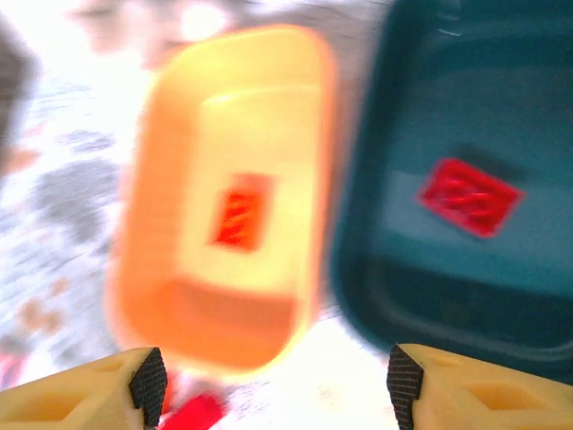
<question>Judging by the photo, is the orange container at column 214, row 281 left of the gripper fingertips or right of them?</question>
<answer>Left.</answer>
<question>Which way, right or left, must a person slide the teal container at column 471, row 85 in this image to put it in line with the gripper?</question>
<answer>Left.</answer>
<question>Which direction in the image, down or up, should the teal container at column 471, row 85 be moved toward the orange container at column 214, row 281?</question>
<answer>Down.</answer>
<question>Does moving the gripper forward 100 millimeters result in the fingertips stopping short of the orange container at column 214, row 281? Write 1 for yes and 0 for no.</question>
<answer>1</answer>
